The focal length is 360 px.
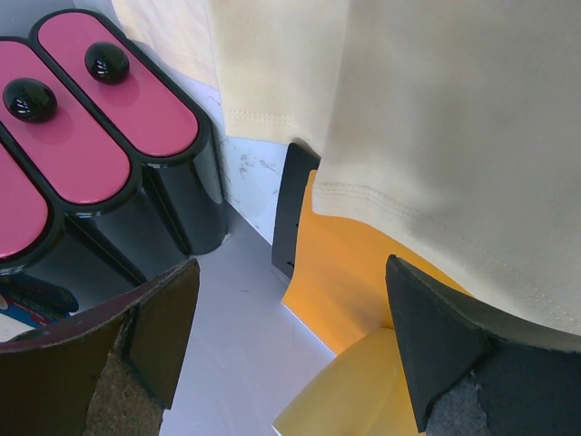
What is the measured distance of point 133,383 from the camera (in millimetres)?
88

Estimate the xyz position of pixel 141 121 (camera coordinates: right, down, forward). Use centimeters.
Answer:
(-11.5, -7.3, 26.4)

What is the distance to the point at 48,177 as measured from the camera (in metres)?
0.237

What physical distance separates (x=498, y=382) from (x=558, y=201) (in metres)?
0.065

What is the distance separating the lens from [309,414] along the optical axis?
214mm

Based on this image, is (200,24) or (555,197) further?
(200,24)

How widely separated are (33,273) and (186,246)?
0.165 metres

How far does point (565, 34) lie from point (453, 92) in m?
0.031

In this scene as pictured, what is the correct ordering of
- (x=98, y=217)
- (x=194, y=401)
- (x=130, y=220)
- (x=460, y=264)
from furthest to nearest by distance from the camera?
(x=194, y=401) > (x=130, y=220) > (x=98, y=217) > (x=460, y=264)

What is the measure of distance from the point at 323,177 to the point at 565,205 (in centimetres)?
8.8

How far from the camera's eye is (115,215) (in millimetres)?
245

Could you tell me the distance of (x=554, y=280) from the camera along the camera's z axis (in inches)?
4.83

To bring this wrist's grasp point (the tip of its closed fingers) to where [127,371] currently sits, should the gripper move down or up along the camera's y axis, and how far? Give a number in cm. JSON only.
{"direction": "down", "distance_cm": 1.8}

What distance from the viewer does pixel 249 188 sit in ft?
1.021

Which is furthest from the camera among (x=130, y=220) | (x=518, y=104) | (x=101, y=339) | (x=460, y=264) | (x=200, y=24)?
(x=130, y=220)

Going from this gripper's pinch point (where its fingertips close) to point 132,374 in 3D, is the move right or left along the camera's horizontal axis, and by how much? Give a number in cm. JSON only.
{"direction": "left", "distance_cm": 3.8}

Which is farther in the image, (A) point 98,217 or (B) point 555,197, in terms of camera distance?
(A) point 98,217

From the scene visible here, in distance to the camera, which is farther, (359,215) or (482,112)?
(359,215)

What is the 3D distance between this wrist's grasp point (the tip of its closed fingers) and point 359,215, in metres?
0.041

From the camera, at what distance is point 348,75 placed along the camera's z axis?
13.5cm

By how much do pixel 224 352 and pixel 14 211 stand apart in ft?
0.769

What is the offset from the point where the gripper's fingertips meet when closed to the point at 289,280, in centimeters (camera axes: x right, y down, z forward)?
(-0.5, 4.4, 21.8)

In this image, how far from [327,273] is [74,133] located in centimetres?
21.0

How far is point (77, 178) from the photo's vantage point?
0.239m

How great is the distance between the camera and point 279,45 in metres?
0.157

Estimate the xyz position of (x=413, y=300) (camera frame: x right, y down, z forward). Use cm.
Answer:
(3.8, 2.6, 11.3)

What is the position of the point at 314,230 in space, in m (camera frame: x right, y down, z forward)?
(0.012, 0.007, 0.230)
